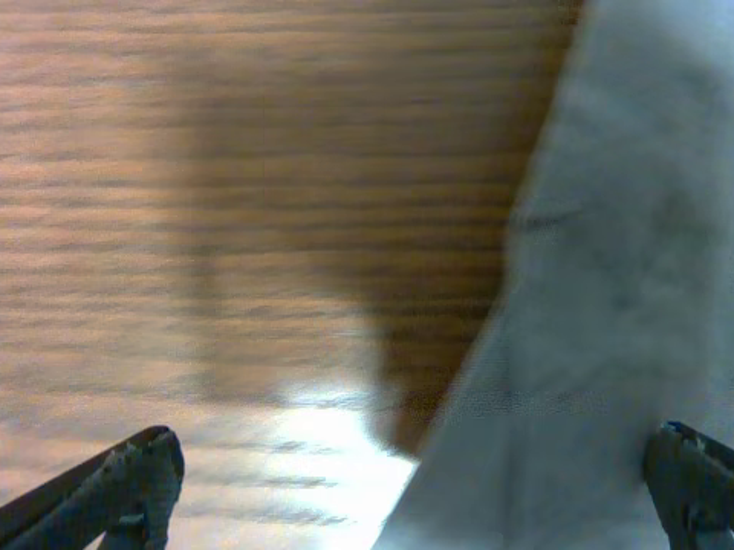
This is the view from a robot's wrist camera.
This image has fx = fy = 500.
From the viewpoint of this photo, the point at (x=19, y=257) is 13.5 cm away.
As far as I can tell, the point at (x=349, y=52) is 12.4 cm from the camera.
The point at (x=165, y=407) sits 13.6 cm from the camera.
